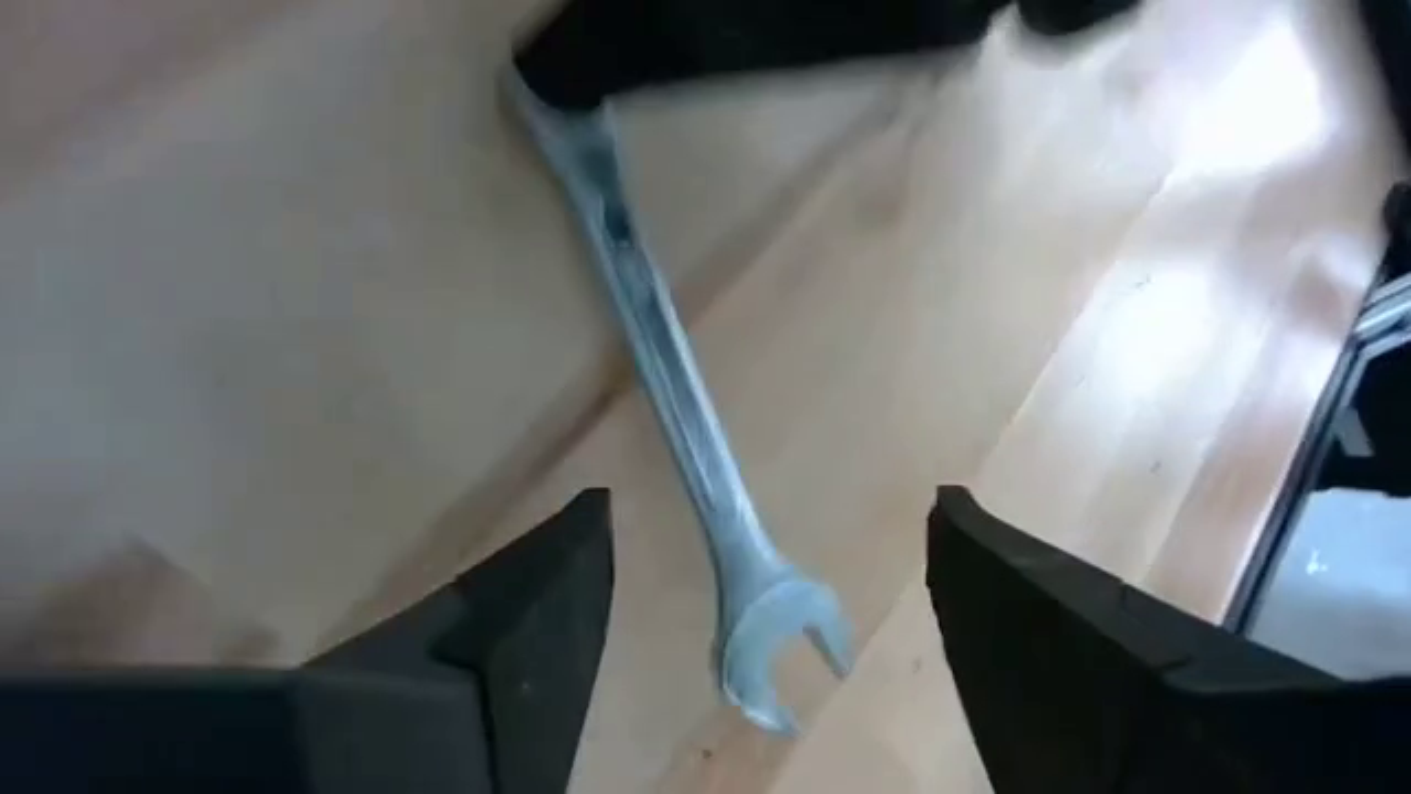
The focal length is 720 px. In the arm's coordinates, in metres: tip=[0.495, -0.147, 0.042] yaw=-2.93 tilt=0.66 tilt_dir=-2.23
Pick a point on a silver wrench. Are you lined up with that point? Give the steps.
Silver wrench: at (673, 398)
Spot straight below the gripper: (648, 506)
Offset right in the image ≈ 0.005 m
Offset up in the image ≈ 0.023 m
Image right, in the arm's axes = (cos(yaw), sin(yaw)) = (cos(-2.93), sin(-2.93)) = (-0.978, -0.210)
Image up, in the arm's axes = (-sin(yaw), cos(yaw)) = (0.210, -0.978)
Move = offset right * image right + offset up * image up = 0.005 * (-0.978, -0.210) + 0.023 * (0.210, -0.978) = (0.000, -0.024) m
Target = tip + move = (0.495, -0.147) + (0.000, -0.024) = (0.495, -0.171) m
Distance to move = sqrt(0.000^2 + (-0.024)^2) = 0.024 m
Lined up (within 0.02 m)? 0.024 >= 0.02, so no
